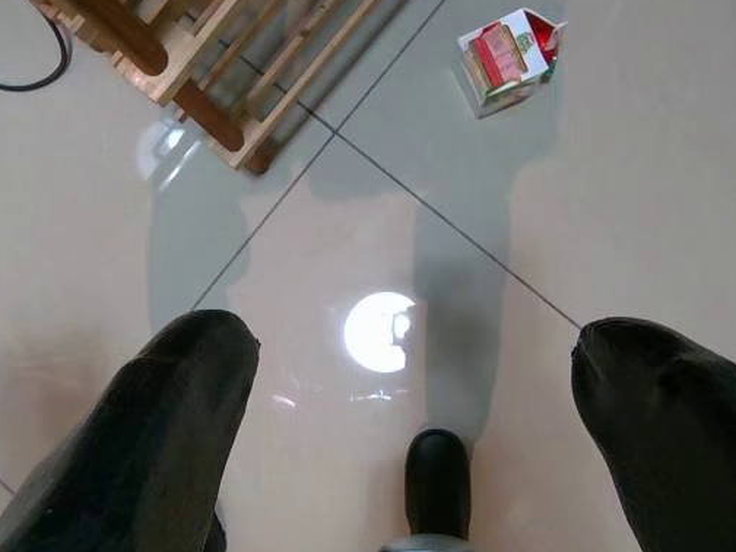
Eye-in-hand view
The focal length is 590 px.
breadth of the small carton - 113mm
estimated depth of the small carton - 598mm
